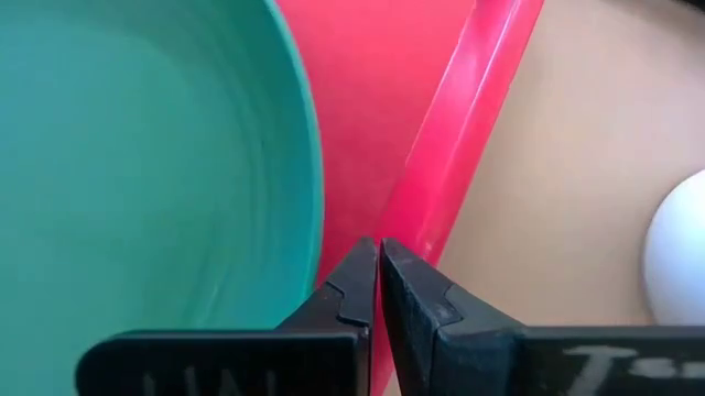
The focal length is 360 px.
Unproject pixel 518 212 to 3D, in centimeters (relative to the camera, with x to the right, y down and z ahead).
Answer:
(6.7, 0.6, 14.4)

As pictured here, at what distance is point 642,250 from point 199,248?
0.579 feet

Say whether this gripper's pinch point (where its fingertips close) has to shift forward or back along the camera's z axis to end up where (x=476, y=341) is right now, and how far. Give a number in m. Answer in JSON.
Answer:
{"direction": "back", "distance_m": 0.061}

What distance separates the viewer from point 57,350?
13.0 centimetres

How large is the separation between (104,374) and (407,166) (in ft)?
0.364

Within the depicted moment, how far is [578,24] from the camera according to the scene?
0.156 m

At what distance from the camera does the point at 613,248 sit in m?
0.143

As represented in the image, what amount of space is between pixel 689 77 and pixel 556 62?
0.194ft

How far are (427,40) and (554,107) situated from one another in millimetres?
61

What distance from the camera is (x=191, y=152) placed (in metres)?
0.143

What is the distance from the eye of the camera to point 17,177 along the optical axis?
0.138m

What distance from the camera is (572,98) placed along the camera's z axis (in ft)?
0.500

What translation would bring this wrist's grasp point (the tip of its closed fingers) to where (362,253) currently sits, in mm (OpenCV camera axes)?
(-8, -4, -17)

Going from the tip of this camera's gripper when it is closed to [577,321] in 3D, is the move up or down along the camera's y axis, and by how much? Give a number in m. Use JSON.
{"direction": "down", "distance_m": 0.029}

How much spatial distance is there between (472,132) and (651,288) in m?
0.095

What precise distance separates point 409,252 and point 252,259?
0.222 feet

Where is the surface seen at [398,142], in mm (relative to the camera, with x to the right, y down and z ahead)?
(17, -21, 135)

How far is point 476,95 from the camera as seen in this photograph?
125 mm

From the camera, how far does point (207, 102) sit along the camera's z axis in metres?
0.143

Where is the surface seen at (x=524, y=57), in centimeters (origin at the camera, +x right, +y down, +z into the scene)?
(7.4, -6.0, 15.2)

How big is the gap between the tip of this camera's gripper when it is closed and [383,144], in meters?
0.047

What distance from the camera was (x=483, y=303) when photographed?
69mm
